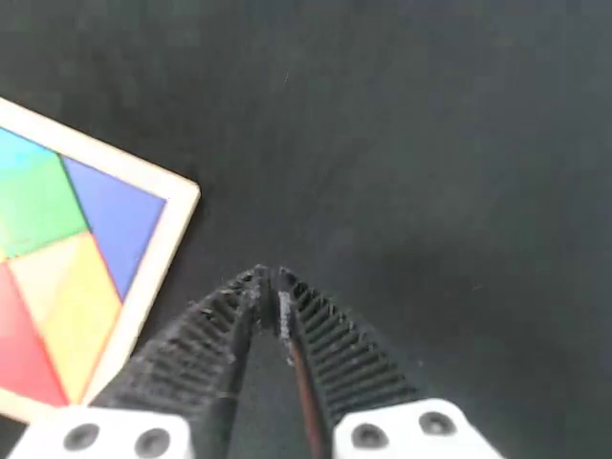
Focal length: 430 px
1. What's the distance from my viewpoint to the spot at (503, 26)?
237 millimetres
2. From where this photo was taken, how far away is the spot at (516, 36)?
237 millimetres
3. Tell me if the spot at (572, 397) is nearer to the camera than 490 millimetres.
yes
